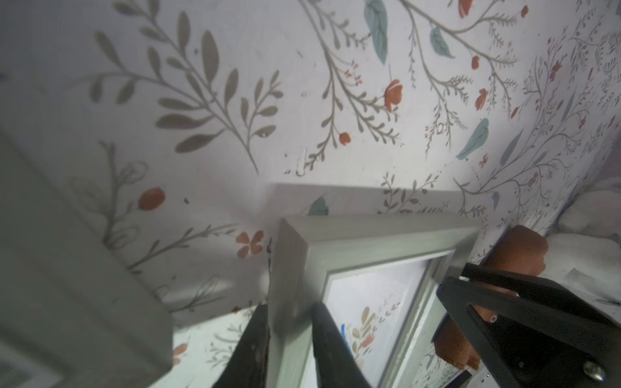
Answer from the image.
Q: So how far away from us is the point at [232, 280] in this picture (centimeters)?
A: 9.4 cm
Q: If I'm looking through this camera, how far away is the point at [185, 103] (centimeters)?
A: 6.5 cm
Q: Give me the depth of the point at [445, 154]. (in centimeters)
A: 13.5 cm
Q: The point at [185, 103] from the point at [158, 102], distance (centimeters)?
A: 0.7 cm
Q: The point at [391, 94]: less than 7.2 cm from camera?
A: No
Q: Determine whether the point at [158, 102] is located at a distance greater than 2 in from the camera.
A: Yes
